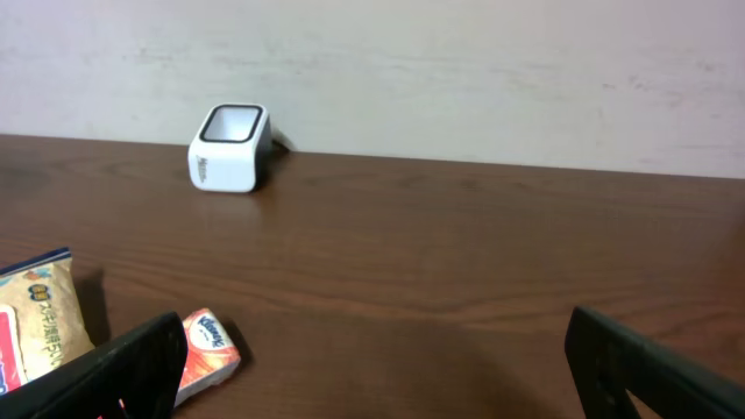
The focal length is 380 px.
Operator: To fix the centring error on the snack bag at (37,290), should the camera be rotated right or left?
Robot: left
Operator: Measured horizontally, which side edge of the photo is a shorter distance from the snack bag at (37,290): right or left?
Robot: left
